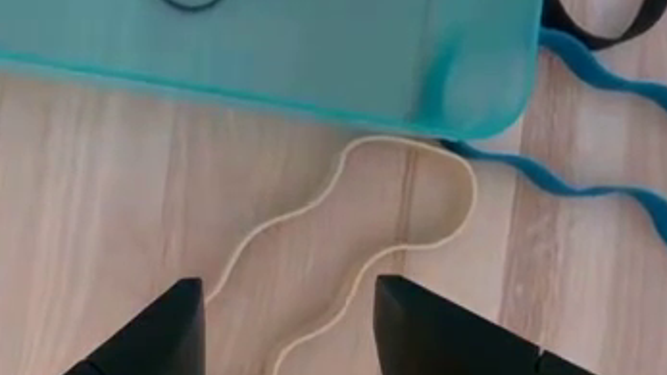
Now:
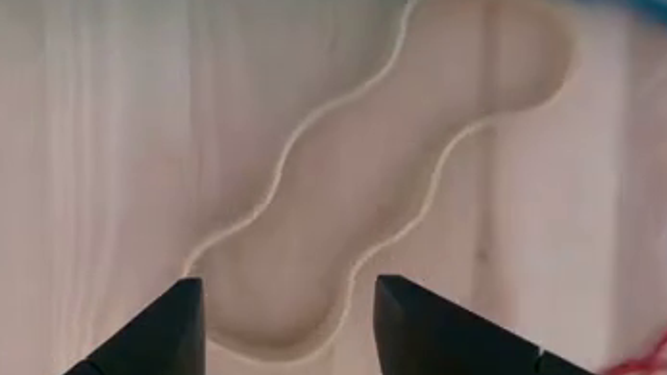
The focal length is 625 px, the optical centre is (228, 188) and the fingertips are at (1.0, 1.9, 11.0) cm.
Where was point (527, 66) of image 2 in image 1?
[436, 207]
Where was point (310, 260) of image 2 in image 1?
[248, 339]
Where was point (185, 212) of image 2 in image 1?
[148, 286]
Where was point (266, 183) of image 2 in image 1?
[219, 272]
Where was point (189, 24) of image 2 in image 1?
[172, 134]
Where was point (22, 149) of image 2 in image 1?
[16, 217]
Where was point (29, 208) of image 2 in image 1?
[15, 269]
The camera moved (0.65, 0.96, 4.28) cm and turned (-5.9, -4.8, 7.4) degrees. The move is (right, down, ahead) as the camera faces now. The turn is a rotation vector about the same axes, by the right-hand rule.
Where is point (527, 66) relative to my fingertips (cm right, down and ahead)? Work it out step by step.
Same point in image 1: (436, 207)
Lens distortion: small
With the camera's turn undone = (436, 207) rotated by (5.9, 4.8, -7.4) degrees = (493, 111)
Disparity in y = 111 - 66 = 45 px
Pixels from centre = 111 - 188 = -77 px
Depth = (focal length · move down - pixels from centre · move ahead) / disparity = (625 · 0.96 - (-77) · 4.28) / 45 = (600 - (-329.56)) / 45 = 929.56 / 45 = 20.7 cm
Right of the camera = (x - centre x) · depth / focal length = (527 - 228) · 20.7 / 625 = 9.9 cm
Down from the camera = (y - centre y) · depth / focal length = (66 - 188) · 20.7 / 625 = -4.0 cm
Offset = (right, down, depth) - fingertips = (9.9, -4.0, 20.7) - (1.0, 1.9, 11.0) = (8.9, -5.9, 9.7) cm
If I closed now, would that point be between the fingertips? no
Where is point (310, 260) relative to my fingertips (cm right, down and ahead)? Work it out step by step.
Same point in image 1: (248, 339)
Lens distortion: small, but there's too little parallax to triangulate reliably
Depth by eye ≈ 20.3 cm
Right of the camera = (x - centre x) · depth / focal length = (310 - 228) · 20.3 / 625 = 2.7 cm
Down from the camera = (y - centre y) · depth / focal length = (260 - 188) · 20.3 / 625 = 2.3 cm
Offset = (right, down, depth) - fingertips = (2.7, 2.3, 20.3) - (1.0, 1.9, 11.0) = (1.7, 0.4, 9.3) cm
If I closed now, would that point be between the fingertips? no
